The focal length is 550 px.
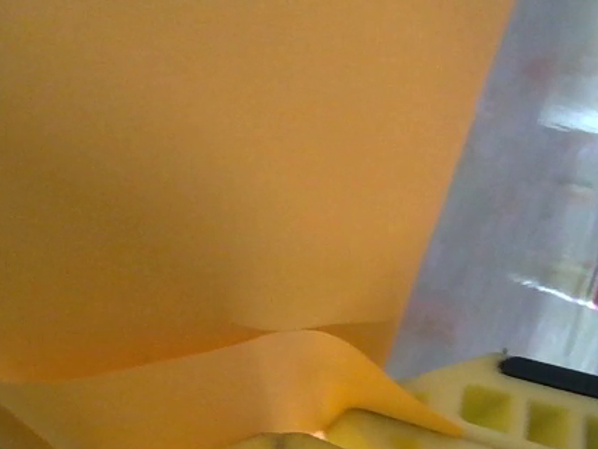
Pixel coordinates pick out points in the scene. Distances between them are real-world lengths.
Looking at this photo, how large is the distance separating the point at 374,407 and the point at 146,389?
56 millimetres

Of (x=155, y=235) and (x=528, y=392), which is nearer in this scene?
(x=155, y=235)

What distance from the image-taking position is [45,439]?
6.3cm

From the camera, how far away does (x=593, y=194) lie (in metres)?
0.279

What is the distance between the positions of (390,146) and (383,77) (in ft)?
0.047

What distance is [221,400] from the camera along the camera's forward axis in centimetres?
8.7

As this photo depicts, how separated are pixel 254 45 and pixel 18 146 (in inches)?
1.35

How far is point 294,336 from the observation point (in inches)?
3.92

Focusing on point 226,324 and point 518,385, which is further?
point 518,385

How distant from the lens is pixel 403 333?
0.464 feet

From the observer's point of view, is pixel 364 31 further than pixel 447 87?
No

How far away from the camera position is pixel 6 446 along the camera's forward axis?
0.198ft

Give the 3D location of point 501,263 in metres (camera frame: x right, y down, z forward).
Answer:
(0.070, 0.013, 0.192)

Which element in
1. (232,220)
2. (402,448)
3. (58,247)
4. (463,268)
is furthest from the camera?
(463,268)

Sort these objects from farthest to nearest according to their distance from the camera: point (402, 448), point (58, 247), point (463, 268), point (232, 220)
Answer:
point (463, 268)
point (402, 448)
point (232, 220)
point (58, 247)

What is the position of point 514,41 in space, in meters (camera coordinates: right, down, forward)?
(0.055, -0.047, 0.145)

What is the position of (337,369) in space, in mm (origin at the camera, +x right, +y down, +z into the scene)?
(8, 29, 109)

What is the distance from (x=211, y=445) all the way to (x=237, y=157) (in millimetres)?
46

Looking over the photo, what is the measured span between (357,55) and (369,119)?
1.3cm

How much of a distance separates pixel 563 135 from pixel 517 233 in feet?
0.141

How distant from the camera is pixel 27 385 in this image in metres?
0.060

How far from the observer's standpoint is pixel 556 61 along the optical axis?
0.580 feet

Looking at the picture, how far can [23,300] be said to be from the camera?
5.8 cm
